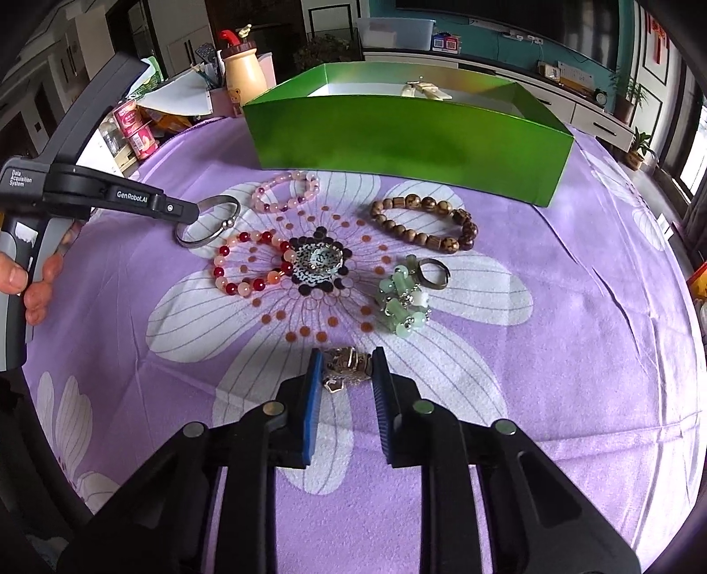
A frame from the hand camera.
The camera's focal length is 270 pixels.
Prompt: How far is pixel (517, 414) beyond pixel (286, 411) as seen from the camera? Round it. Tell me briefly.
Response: About 3 cm further away.

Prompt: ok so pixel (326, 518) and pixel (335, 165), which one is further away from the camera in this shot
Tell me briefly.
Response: Pixel (335, 165) is the farther one.

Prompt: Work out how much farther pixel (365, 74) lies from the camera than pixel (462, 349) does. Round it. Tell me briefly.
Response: By about 16 cm.

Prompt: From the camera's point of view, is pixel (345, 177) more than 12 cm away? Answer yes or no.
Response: Yes

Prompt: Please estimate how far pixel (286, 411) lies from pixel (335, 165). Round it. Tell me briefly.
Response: Roughly 21 cm.

